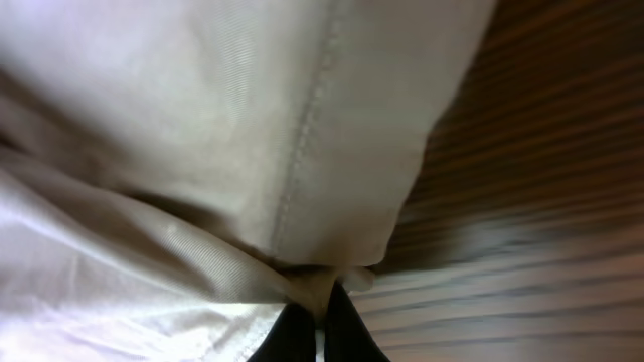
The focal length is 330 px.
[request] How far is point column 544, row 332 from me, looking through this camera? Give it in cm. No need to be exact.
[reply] approximately 9 centimetres
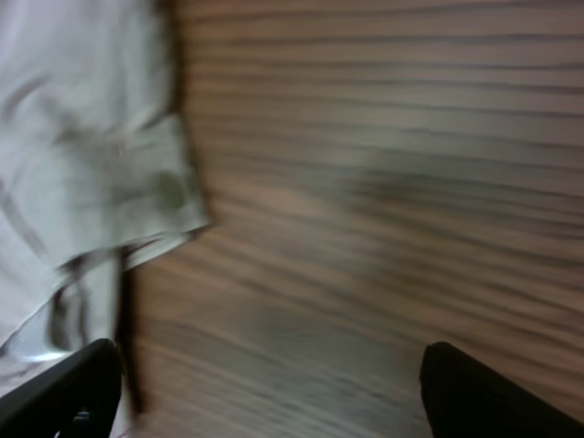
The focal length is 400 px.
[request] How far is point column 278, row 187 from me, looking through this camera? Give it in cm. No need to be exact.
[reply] approximately 16 centimetres
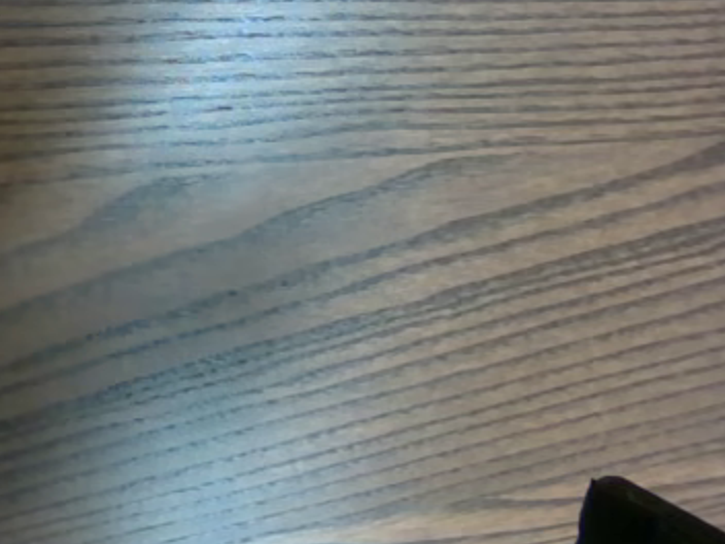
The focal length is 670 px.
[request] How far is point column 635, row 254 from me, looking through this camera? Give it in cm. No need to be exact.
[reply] approximately 23 centimetres
